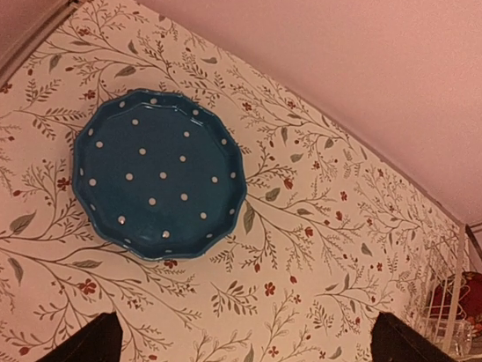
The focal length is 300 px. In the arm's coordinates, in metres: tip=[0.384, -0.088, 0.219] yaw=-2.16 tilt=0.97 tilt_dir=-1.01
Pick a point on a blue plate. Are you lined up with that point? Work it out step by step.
Blue plate: at (158, 185)
Spot straight below the gripper: (134, 308)
Error right in the picture: about 0.013 m
Error up in the picture: about 0.130 m
Picture right, in the arm's axes = (cos(yaw), sin(yaw)) = (cos(-2.16), sin(-2.16)) = (-0.556, -0.831)
Picture up, in the arm's axes = (-sin(yaw), cos(yaw)) = (0.831, -0.556)
Move = error right * picture right + error up * picture up = 0.013 * (-0.556, -0.831) + 0.130 * (0.831, -0.556) = (0.101, -0.083) m
New position = tip + move = (0.384, -0.088) + (0.101, -0.083) = (0.485, -0.171) m
Length of the move = sqrt(0.101^2 + (-0.083)^2) = 0.131 m
Lined up (within 0.02 m)? 0.131 >= 0.02, so no
